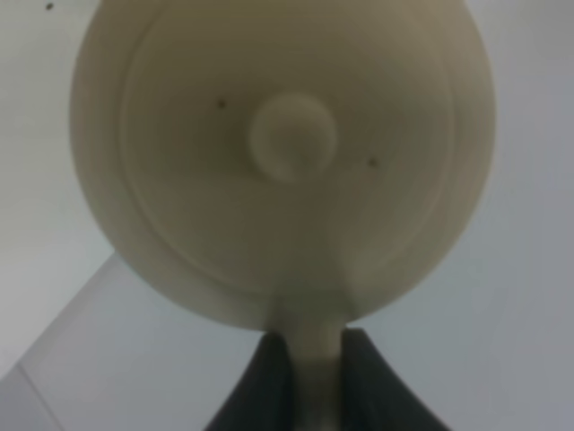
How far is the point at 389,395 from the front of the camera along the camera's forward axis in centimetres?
8.8

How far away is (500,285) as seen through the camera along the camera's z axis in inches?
15.02

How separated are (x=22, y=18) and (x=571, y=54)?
297 mm

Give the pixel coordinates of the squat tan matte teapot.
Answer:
(282,153)

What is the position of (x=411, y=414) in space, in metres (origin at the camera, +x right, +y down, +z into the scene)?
(0.019, 0.030, 0.083)

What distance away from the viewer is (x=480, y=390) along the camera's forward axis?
400 mm

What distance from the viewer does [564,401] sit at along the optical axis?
0.396m

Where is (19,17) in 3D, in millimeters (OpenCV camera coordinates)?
(-109, -83, 224)

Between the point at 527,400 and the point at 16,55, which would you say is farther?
the point at 527,400

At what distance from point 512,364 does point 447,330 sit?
0.051 m

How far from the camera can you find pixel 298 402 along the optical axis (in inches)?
4.32

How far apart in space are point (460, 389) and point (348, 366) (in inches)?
13.47

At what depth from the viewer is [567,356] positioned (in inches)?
15.23

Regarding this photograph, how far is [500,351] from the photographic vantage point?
15.35 inches

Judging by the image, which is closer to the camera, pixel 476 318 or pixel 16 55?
pixel 16 55

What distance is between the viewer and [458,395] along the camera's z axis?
407 mm
